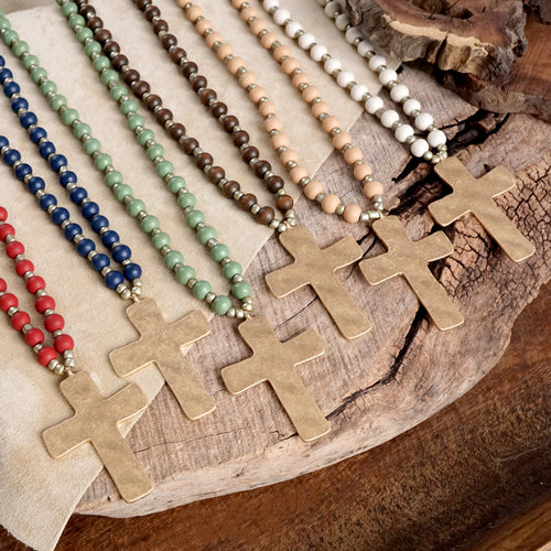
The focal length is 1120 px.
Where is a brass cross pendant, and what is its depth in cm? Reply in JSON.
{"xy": [101, 431], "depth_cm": 54.4}
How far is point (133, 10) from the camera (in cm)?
71.4
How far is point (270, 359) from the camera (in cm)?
57.3
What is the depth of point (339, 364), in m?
0.585
